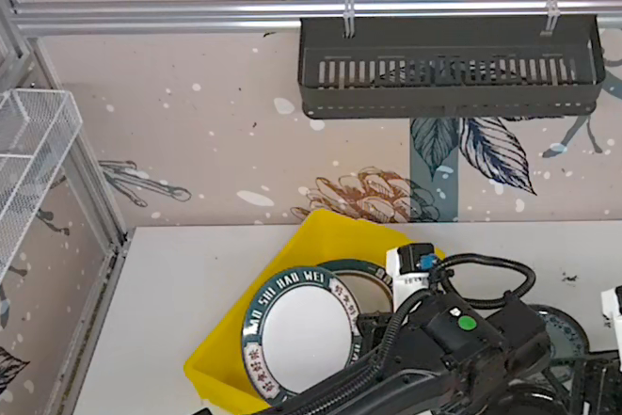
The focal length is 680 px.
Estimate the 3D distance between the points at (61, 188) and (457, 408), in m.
0.851
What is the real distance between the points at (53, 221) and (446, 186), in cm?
66.4
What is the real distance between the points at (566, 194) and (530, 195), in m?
0.065
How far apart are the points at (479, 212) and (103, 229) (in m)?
0.690
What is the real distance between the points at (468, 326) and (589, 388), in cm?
21.4
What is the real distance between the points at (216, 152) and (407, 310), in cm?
71.5
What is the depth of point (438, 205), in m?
1.269
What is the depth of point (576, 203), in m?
1.266
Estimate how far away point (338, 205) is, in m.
1.266
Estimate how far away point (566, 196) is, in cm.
124.6
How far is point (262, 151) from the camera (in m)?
1.180
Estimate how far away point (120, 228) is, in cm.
127.9
